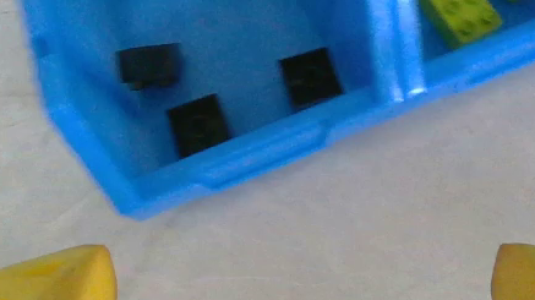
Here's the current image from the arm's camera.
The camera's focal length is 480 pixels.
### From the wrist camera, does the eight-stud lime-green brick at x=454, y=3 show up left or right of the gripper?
right

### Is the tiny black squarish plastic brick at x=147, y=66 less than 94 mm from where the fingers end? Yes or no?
no

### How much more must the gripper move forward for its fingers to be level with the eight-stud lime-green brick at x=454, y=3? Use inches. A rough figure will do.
about 9 in

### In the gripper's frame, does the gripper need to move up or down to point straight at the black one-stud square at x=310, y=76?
down

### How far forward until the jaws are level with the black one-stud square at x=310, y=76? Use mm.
about 194 mm

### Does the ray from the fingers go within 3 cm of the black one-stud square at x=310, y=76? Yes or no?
no

